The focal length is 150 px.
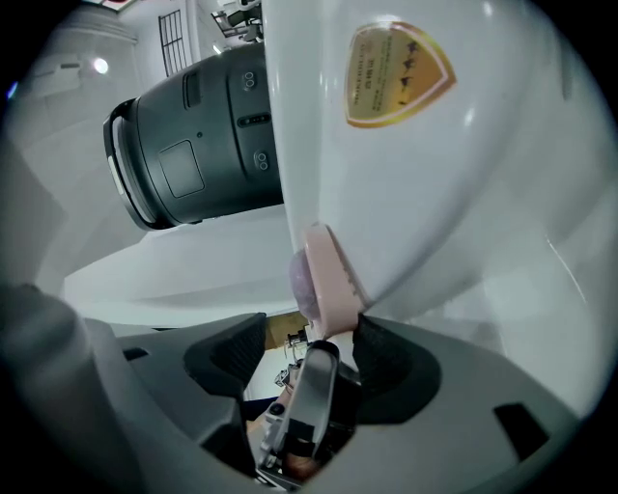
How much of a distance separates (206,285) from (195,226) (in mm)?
247

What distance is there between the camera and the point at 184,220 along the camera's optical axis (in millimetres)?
427

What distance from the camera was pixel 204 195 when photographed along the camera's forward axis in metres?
0.39

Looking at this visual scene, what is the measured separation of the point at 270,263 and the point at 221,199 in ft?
1.00

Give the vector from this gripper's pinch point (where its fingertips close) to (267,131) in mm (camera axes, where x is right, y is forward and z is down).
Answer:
(-106, 223, -366)

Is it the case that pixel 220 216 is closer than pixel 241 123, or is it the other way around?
pixel 241 123

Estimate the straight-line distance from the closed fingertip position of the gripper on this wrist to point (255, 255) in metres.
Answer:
0.23

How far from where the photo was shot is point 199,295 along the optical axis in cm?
25.4

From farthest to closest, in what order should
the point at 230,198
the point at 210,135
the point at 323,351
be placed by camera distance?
1. the point at 230,198
2. the point at 210,135
3. the point at 323,351

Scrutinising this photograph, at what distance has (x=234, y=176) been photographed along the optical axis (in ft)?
1.25

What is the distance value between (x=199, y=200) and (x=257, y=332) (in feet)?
1.64

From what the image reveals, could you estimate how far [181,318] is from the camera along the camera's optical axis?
31.5 centimetres

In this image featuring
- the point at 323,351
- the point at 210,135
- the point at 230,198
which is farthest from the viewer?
the point at 230,198

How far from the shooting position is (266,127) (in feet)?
1.06

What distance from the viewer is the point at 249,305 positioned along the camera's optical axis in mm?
319

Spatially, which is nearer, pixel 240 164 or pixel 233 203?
pixel 240 164

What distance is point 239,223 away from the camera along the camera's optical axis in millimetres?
381

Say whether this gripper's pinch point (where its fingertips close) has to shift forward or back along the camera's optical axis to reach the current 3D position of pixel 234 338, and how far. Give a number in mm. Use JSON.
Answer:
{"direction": "back", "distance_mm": 49}

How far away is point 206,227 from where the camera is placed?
384 mm

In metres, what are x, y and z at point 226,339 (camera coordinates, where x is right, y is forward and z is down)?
(-0.036, 0.052, 0.041)

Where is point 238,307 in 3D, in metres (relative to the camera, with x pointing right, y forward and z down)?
(-0.169, 0.315, 0.147)

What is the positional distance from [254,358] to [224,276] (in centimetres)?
24.7

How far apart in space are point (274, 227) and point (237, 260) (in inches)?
4.87

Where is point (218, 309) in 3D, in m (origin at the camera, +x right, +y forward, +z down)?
(-0.220, 0.305, 0.154)

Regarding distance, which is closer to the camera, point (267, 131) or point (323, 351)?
point (323, 351)

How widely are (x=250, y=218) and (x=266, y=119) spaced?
0.28 metres
